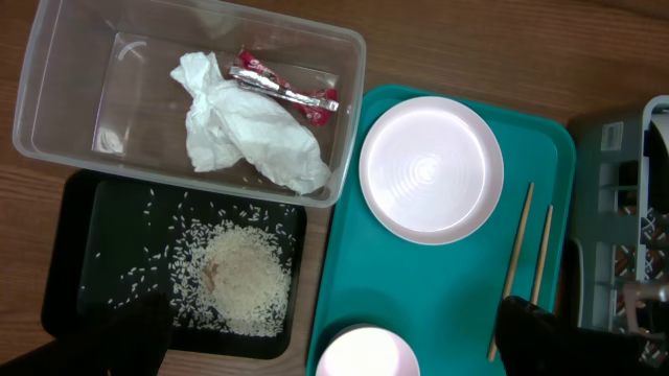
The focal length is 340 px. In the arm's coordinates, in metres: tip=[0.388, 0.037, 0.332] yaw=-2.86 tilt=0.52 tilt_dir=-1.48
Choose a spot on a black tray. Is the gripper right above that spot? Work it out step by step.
Black tray: at (127, 234)
Where the gripper would land: (307, 230)
Offset right in the picture ≈ -0.217 m
Offset up in the picture ≈ -0.006 m
Picture right, in the arm's axes = (cos(yaw), sin(yaw)) = (cos(-2.86), sin(-2.86)) = (-0.961, -0.278)
Picture up, in the arm's axes = (-sin(yaw), cos(yaw)) = (0.278, -0.961)
Move = offset right × picture right + offset up × picture up = -0.217 × (-0.961, -0.278) + (-0.006) × (0.278, -0.961) = (0.207, 0.066) m
Target = tip + move = (0.388, 0.037) + (0.207, 0.066) = (0.595, 0.103) m
Length of the move = √(0.207² + 0.066²) = 0.217 m
Lined up (within 0.02 m)? 0.217 ≥ 0.02, so no
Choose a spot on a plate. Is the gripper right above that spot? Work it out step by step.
Plate: at (431, 156)
Where the gripper would land: (307, 230)
Offset right in the picture ≈ 0.160 m
Offset up in the picture ≈ 0.097 m
Picture right, in the arm's axes = (cos(yaw), sin(yaw)) = (cos(-2.86), sin(-2.86)) = (-0.961, -0.278)
Picture up, in the arm's axes = (-sin(yaw), cos(yaw)) = (0.278, -0.961)
Move = offset right × picture right + offset up × picture up = 0.160 × (-0.961, -0.278) + 0.097 × (0.278, -0.961) = (-0.127, -0.138) m
Target = tip + move = (0.388, 0.037) + (-0.127, -0.138) = (0.261, -0.101) m
Length of the move = √((-0.127)² + (-0.138)²) = 0.188 m
Lined up (within 0.02 m)? 0.188 ≥ 0.02, so no
